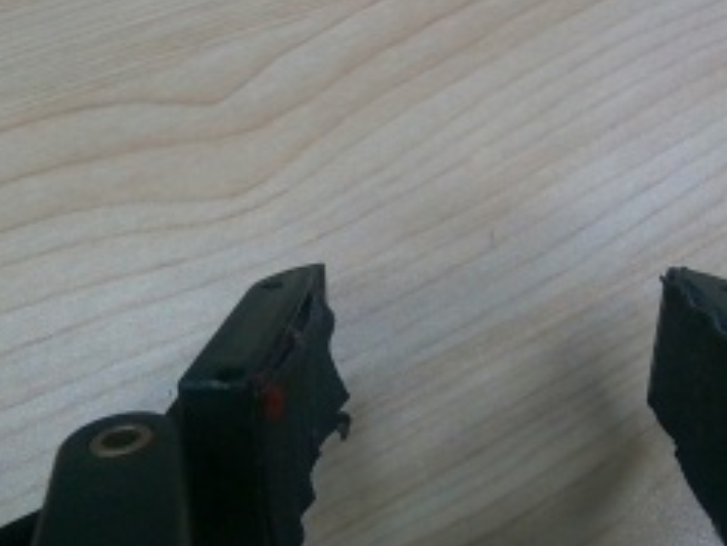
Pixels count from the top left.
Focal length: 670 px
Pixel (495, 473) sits 110 mm from the camera.
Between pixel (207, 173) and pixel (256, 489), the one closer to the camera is pixel (256, 489).
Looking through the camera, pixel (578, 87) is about 141 mm away.
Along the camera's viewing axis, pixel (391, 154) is 138 mm out.
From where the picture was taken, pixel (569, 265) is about 125 mm away.
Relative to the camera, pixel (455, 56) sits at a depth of 148 mm.
